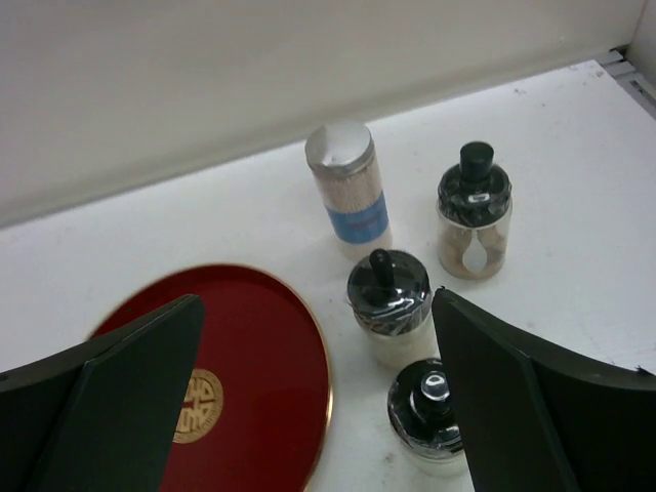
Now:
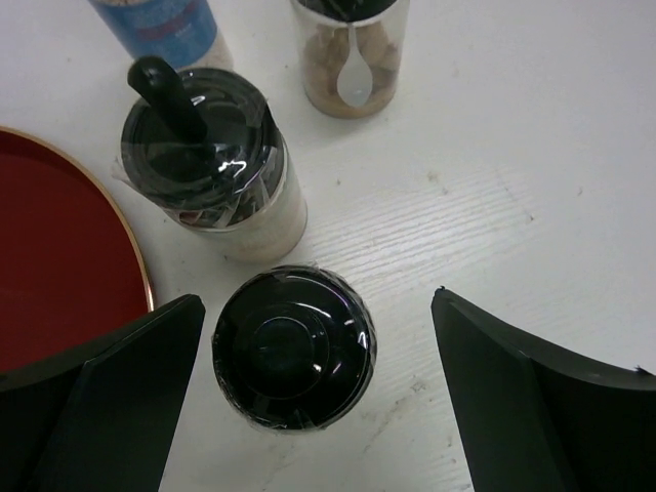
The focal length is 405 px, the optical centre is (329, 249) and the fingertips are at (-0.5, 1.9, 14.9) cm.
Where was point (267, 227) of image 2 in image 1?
[414, 342]
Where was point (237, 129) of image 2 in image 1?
[409, 282]
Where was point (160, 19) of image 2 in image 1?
[363, 219]
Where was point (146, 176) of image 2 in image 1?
[359, 302]
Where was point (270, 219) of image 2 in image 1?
[418, 337]
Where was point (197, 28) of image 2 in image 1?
[379, 222]
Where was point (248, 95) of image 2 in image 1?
[416, 265]
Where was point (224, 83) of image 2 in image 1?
[404, 258]
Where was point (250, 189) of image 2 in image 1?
[414, 314]
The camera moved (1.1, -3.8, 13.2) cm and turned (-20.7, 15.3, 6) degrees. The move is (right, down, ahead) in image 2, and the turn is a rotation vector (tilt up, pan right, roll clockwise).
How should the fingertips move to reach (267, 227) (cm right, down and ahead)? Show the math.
Same point in image 1: (414, 342)
Lens distortion: small
Corrected for the turn = (414, 342) rotated by (20.7, -15.3, -6) degrees = (305, 189)
Disparity in x = 305 - 267 = 38 px
Pixels from centre = 305 - 329 = -24 px
Depth = (focal length × move right - pixels from centre × move ahead) / disparity = (405 × 1.1 - (-24) × 13.2) / 38 = (445.5 - (-316.8)) / 38 = 762.3 / 38 = 20.1 cm
Right of the camera = (x - centre x) × depth / focal length = (267 - 329) × 20.1 / 405 = -3.1 cm
Down from the camera = (y - centre y) × depth / focal length = (227 - 249) × 20.1 / 405 = -1.1 cm
From the fingertips = (right, down, depth) - fingertips = (-3.1, -1.1, 20.1) - (-0.5, 1.9, 14.9) = (-2.6, -3.0, 5.2) cm
If I closed now, would that point be between the fingertips? no
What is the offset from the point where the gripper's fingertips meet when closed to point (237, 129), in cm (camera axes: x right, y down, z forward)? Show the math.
Same point in image 1: (409, 282)
Lens distortion: small
Corrected for the turn = (409, 282) rotated by (20.7, -15.3, -6) degrees = (295, 130)
Disparity in x = 295 - 237 = 58 px
Pixels from centre = 295 - 329 = -34 px
Depth = (focal length × move right - pixels from centre × move ahead) / disparity = (405 × 1.1 - (-34) × 13.2) / 58 = (445.5 - (-448.8)) / 58 = 894.3 / 58 = 15.4 cm
Right of the camera = (x - centre x) × depth / focal length = (237 - 329) × 15.4 / 405 = -3.5 cm
Down from the camera = (y - centre y) × depth / focal length = (129 - 249) × 15.4 / 405 = -4.6 cm
From the fingertips = (right, down, depth) - fingertips = (-3.5, -4.6, 15.4) - (-0.5, 1.9, 14.9) = (-3.0, -6.5, 0.5) cm
If I closed now, would that point be between the fingertips? no
